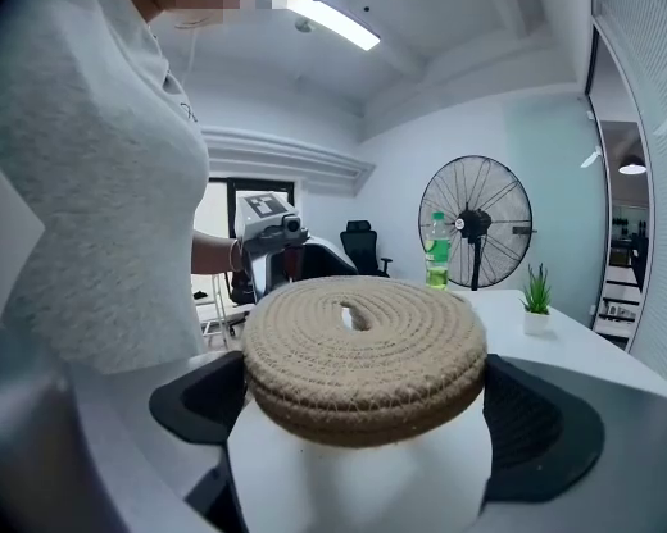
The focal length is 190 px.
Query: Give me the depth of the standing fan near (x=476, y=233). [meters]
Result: 0.98 m
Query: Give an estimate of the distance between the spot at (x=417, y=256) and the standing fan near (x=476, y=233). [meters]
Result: 1.43 m
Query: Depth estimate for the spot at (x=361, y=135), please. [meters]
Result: 2.95 m
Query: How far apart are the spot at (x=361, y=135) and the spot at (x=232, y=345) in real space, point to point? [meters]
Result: 3.61 m
